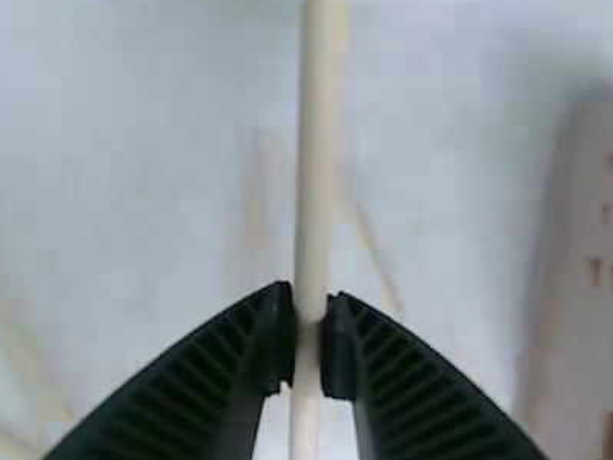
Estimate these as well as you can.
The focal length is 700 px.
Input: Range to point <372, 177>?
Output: About 25.3 cm
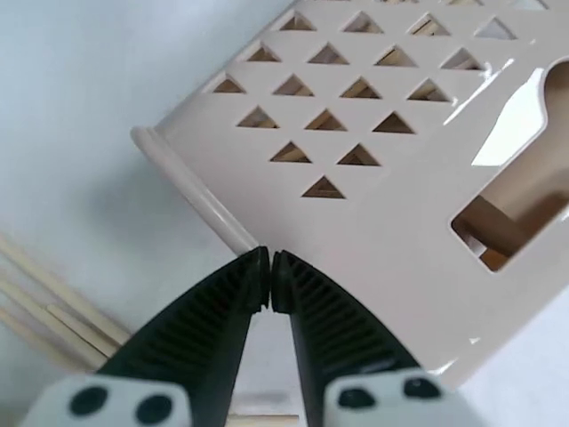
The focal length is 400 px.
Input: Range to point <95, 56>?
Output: About 20.2 cm
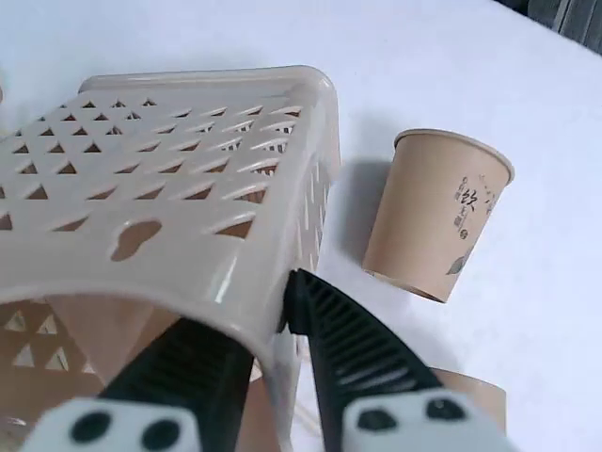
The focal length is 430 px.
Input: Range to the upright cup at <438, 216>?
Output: About 23.9 cm
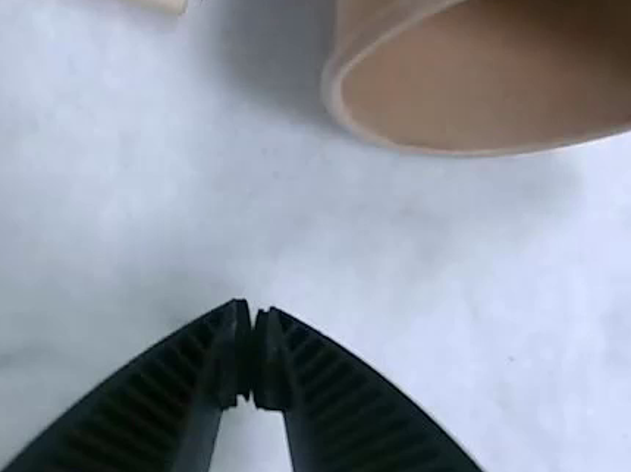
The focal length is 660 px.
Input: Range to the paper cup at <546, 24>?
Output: About 14.0 cm
